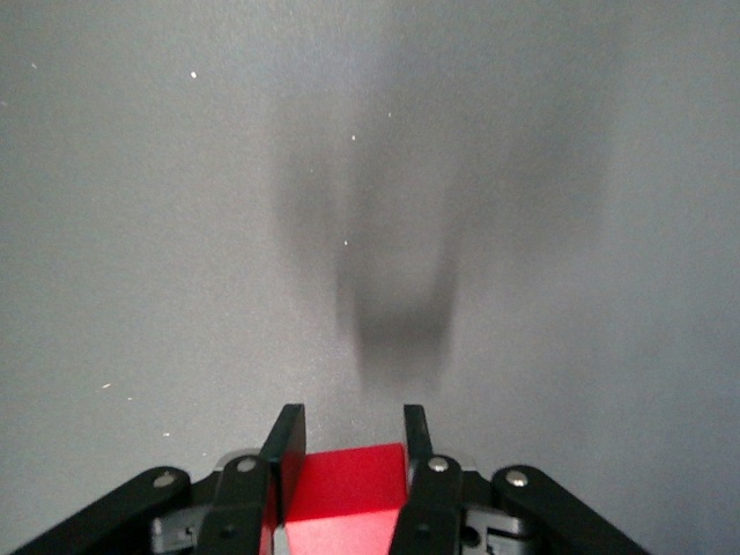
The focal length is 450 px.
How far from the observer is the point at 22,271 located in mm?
200

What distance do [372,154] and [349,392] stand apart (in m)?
0.111

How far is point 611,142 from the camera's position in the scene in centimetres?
19.2

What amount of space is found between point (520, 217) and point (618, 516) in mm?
166

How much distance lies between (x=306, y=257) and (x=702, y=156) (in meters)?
0.179

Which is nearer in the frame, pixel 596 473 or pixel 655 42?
pixel 655 42

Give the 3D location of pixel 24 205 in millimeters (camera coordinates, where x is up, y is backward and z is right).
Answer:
(32, -194, -153)

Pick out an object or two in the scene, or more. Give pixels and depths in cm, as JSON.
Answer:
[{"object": "red cube", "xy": [346, 488], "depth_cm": 12.8}]

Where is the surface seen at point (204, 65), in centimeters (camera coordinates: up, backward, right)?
(8.8, -18.3, -7.0)

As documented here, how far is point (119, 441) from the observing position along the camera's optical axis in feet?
0.716

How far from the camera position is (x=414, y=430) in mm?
140

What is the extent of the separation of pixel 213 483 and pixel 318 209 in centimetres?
11.7

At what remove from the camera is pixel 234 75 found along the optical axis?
184mm

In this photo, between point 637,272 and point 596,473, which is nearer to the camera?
point 637,272

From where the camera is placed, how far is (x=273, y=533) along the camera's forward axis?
118 mm

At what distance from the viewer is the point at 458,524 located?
0.302 ft

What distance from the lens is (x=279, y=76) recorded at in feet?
0.606
